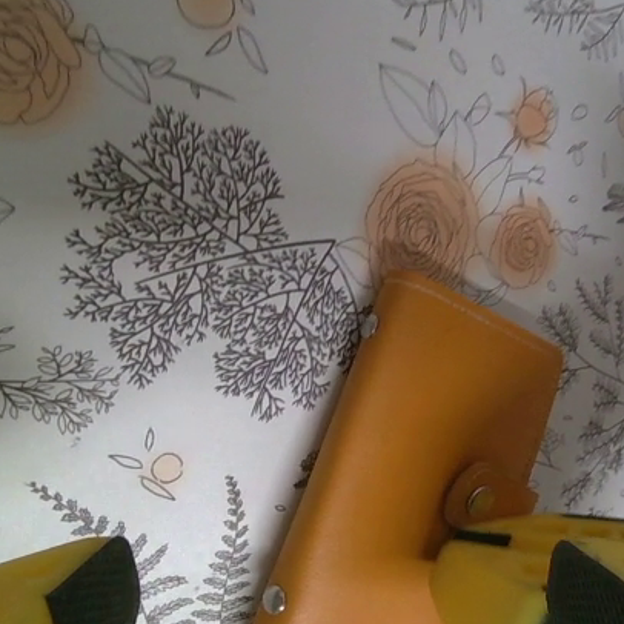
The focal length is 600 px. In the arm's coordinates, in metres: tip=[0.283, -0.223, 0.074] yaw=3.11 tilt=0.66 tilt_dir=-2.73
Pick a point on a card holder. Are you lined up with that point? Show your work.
Card holder: at (414, 451)
Going straight down, the gripper lands at: (212, 451)
Error right in the image: about 0.049 m
Error up in the image: about -0.006 m
Image right, in the arm's axes = (cos(yaw), sin(yaw)) = (cos(3.11), sin(3.11)) = (-1.000, 0.032)
Image up, in the arm's axes = (-sin(yaw), cos(yaw)) = (-0.032, -1.000)
Move = error right * image right + error up * image up = 0.049 * (-1.000, 0.032) + (-0.006) * (-0.032, -1.000) = (-0.049, 0.008) m
New position = tip + move = (0.283, -0.223) + (-0.049, 0.008) = (0.234, -0.215) m
Length of the move = sqrt((-0.049)^2 + 0.008^2) = 0.050 m
Lined up (within 0.02 m)? 0.050 >= 0.02, so no
